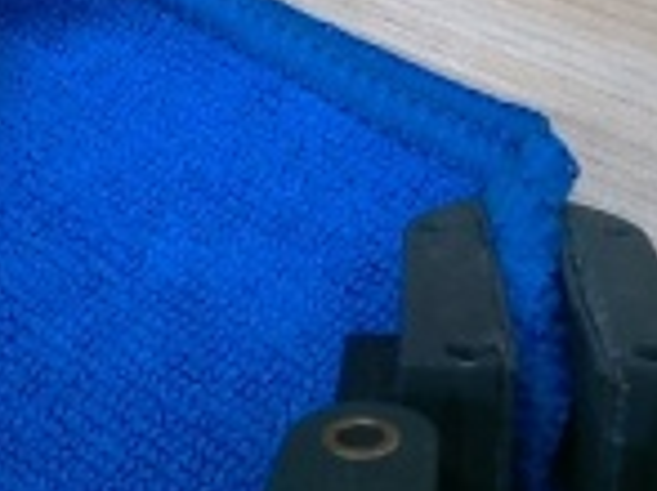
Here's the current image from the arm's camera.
Could you work out the distance between the surface at <301, 466> and the surface at <64, 470> (millimeters)? -> 42
Estimate the camera's range to the surface at <453, 87>. Measure in millimeters. -> 106
Tell me the distance from the viewpoint to the surface at <449, 185>. Measure in millimeters. -> 102
Estimate depth: the surface at <149, 185>. Measure in millimeters. -> 110
How far into the scene is the surface at <64, 470>, counting from the camera (millimeters)? -> 98
